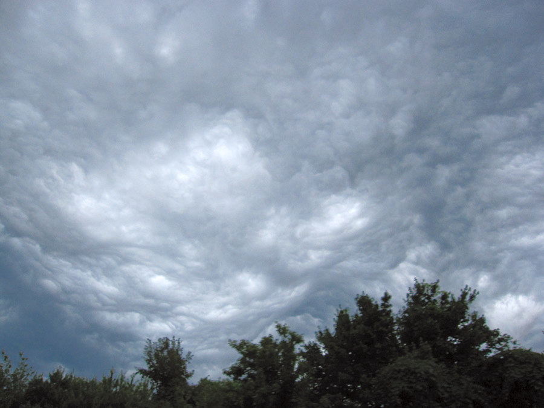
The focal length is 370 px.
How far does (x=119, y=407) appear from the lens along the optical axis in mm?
31328

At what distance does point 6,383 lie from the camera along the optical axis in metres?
34.2

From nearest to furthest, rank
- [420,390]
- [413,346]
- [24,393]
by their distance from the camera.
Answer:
1. [420,390]
2. [413,346]
3. [24,393]

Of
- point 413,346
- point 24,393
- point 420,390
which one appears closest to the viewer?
point 420,390

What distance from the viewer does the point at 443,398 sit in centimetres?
2362

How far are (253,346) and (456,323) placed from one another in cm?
1870

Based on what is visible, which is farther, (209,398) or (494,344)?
(494,344)

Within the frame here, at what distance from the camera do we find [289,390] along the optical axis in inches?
968

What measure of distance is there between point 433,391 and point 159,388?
29.1 metres

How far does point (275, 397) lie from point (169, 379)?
21.0 m

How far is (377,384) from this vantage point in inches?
1009

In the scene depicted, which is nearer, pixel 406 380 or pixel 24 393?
pixel 406 380

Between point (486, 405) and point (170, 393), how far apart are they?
96.2 feet

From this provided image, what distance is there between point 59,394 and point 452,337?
36064 mm

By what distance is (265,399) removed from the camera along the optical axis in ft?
77.7

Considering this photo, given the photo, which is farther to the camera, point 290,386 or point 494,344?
point 494,344

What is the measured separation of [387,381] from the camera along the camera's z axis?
2384 cm

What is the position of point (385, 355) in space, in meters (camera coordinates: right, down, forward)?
(9.81, 13.01, 31.53)

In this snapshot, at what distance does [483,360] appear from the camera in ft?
90.7

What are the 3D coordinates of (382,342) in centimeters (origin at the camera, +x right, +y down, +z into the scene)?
(982, 1226, 3244)

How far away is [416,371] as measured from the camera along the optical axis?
2264cm

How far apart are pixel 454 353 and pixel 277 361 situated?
642 inches

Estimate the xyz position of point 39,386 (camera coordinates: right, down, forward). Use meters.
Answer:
(-22.32, 17.53, 35.19)
